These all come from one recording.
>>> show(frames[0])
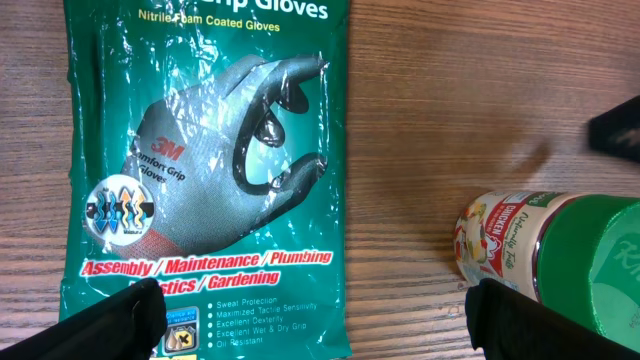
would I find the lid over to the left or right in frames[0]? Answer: right
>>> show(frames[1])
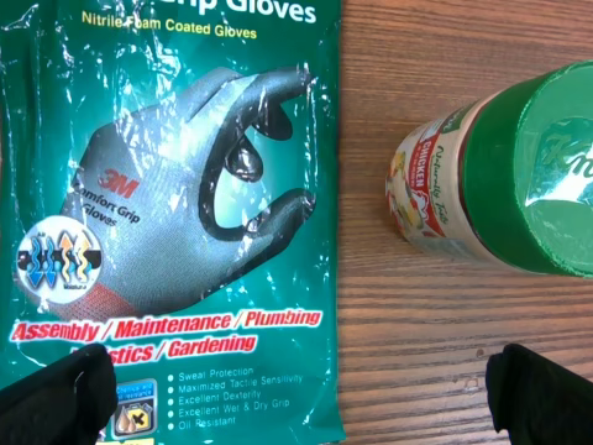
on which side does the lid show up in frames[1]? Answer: right
